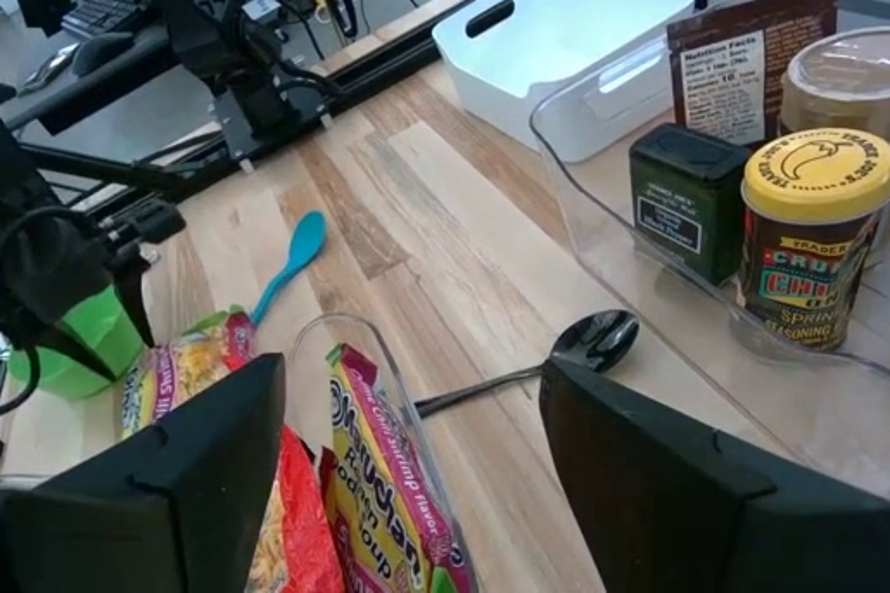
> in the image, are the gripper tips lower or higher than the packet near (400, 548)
Higher.
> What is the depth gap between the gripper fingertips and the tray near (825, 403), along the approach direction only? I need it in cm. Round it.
14cm.
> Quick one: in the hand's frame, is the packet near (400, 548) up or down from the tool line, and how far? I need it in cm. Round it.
11cm down.
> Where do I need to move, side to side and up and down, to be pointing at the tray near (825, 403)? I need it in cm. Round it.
21cm to the right, 9cm down.
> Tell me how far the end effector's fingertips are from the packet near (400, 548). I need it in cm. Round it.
13cm.
